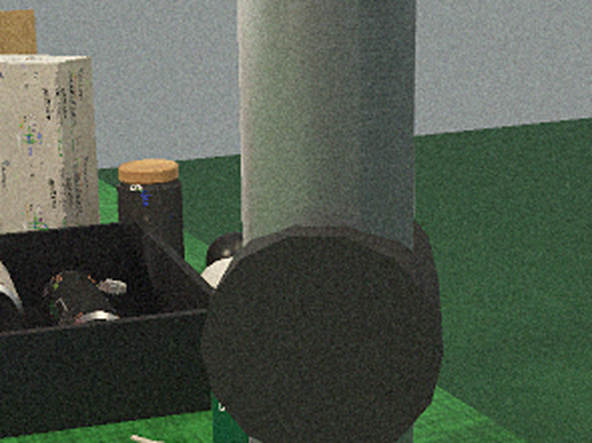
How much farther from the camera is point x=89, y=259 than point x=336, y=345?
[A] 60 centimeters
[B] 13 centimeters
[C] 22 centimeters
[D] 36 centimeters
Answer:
[A] 60 centimeters
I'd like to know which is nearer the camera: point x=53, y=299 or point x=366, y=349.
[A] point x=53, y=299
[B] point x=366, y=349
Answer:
[B] point x=366, y=349
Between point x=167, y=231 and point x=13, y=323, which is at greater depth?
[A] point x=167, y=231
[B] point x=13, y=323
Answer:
[A] point x=167, y=231
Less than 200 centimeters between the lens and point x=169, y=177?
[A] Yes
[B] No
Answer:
[A] Yes
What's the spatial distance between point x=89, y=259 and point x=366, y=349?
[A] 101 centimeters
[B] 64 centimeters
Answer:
[B] 64 centimeters
